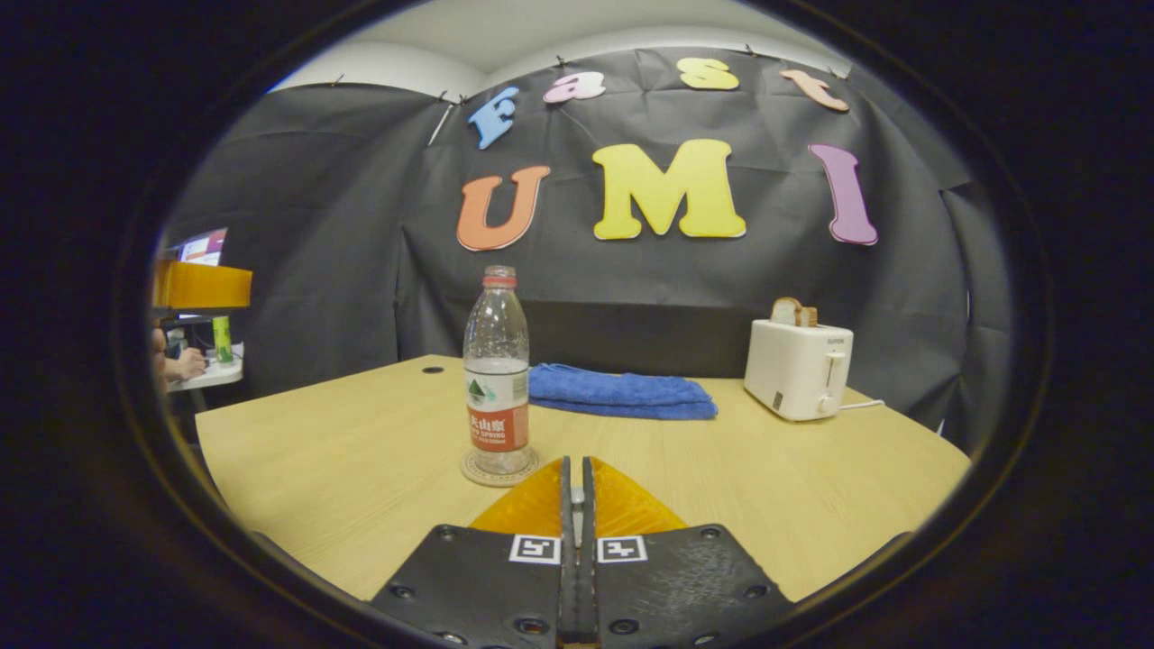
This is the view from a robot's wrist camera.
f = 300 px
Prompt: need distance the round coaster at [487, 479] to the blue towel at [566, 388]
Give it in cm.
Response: Approximately 30.9 cm.

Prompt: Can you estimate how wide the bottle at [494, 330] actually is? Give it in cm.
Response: Approximately 5.6 cm.

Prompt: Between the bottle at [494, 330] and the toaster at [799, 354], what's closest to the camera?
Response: The bottle.

